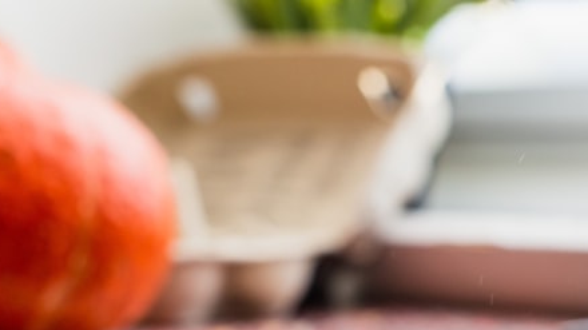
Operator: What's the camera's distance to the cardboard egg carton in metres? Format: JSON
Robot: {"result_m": 1.28}
